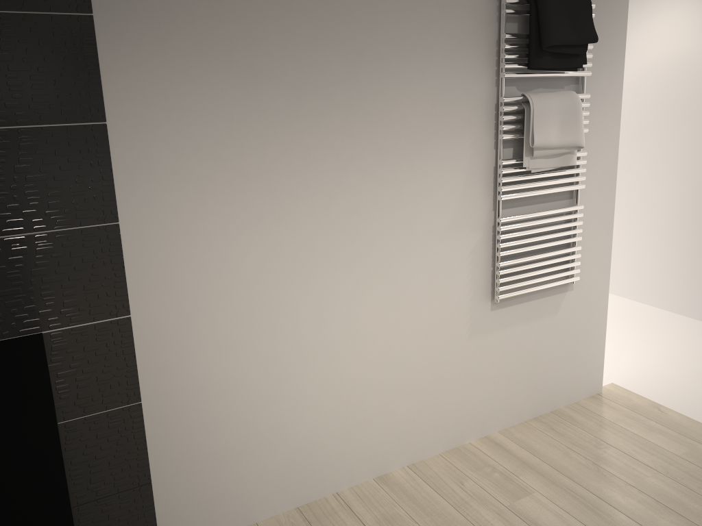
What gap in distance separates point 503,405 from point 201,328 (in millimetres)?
1429

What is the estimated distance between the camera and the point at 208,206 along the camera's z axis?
1.85m

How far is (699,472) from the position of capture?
92.2 inches

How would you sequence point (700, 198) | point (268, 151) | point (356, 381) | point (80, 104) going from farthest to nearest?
point (700, 198)
point (356, 381)
point (268, 151)
point (80, 104)

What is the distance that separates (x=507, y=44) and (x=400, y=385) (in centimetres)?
135

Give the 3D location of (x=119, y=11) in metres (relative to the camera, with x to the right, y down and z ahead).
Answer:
(-0.62, -0.62, 1.63)

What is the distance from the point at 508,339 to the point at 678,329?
176cm

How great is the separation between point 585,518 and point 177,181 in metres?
1.78

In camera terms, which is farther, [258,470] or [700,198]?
[700,198]

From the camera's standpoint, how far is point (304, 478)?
2211 millimetres

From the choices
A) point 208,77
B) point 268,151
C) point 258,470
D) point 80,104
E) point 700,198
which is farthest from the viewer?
point 700,198

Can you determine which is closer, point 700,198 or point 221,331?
point 221,331

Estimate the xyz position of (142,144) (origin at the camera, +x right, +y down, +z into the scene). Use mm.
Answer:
(-590, -279, 1722)

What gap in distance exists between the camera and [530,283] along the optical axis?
8.31ft

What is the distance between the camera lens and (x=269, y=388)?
81.5 inches

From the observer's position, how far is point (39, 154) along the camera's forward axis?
1597 mm

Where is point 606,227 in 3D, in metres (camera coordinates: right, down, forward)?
(1.16, -0.07, 2.77)

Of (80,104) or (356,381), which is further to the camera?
(356,381)

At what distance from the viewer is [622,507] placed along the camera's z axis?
2162mm

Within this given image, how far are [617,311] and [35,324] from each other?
359cm

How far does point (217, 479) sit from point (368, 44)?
153 centimetres

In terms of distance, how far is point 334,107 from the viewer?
199 centimetres

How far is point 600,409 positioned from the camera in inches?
111
